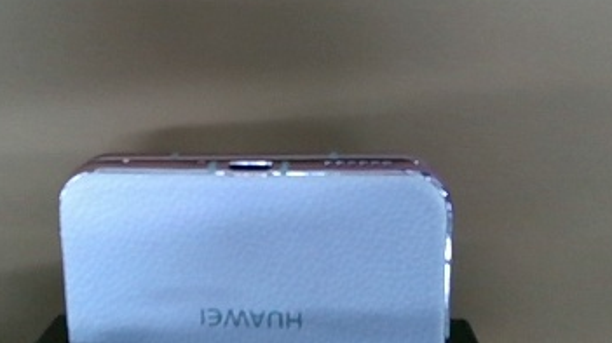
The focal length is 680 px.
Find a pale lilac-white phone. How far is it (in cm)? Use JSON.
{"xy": [257, 300], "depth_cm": 12.7}
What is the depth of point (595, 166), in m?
0.218
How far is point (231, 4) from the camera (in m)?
0.178
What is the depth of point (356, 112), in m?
0.194
